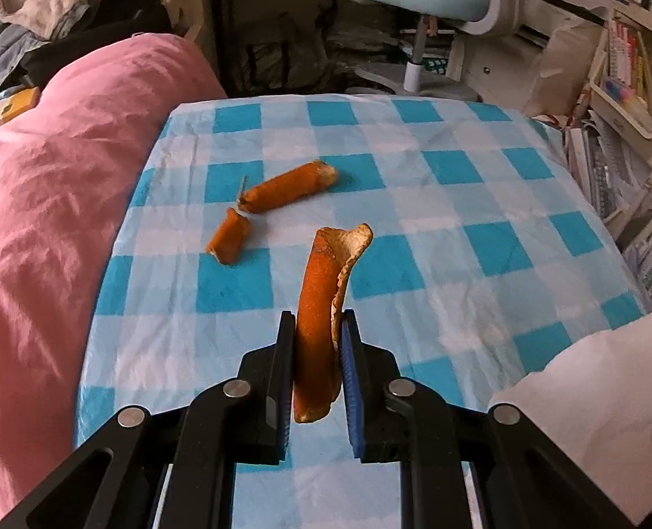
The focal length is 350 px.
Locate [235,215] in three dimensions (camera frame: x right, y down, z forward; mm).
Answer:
(-71, -38, 264)

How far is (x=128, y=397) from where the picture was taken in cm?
18.8

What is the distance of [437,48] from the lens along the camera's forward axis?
1.12 meters

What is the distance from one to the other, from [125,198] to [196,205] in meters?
0.08

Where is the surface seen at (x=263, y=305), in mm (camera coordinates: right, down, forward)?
(-44, 30, 241)

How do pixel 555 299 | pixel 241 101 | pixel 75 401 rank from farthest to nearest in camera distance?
1. pixel 241 101
2. pixel 555 299
3. pixel 75 401

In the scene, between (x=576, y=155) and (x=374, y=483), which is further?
(x=576, y=155)

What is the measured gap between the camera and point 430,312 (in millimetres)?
244

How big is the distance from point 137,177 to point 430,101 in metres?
0.38

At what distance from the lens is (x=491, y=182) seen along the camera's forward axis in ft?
1.09

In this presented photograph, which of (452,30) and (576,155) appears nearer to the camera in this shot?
(576,155)

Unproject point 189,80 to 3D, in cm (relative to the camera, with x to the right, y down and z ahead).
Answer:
(-21.2, -28.4, 45.2)

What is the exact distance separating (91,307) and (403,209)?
27.6 centimetres

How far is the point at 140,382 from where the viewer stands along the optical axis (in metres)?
0.20

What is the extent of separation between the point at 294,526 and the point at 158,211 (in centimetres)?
26.9

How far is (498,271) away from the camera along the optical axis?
0.877 feet

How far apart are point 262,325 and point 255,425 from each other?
6.32 inches

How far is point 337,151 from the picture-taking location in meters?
0.35

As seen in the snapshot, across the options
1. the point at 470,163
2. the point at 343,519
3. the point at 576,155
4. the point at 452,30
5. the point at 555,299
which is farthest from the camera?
the point at 452,30

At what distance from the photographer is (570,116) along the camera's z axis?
2.454 ft

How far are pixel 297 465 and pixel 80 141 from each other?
14.49 inches

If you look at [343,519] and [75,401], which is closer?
[343,519]

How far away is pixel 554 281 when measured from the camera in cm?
26.2
